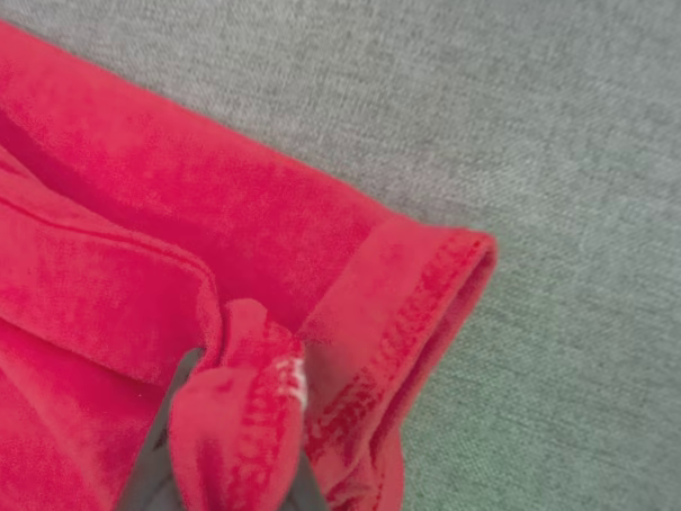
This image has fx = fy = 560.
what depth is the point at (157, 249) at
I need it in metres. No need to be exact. Around 0.11 metres.
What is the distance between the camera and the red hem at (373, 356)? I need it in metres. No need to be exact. Close to 0.10 metres.
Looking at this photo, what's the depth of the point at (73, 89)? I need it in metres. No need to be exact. The camera is 0.11 metres from the point at (73, 89).
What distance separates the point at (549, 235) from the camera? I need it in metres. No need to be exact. It's about 0.12 metres away.
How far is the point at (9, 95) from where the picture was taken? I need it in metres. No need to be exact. It's about 0.11 metres away.
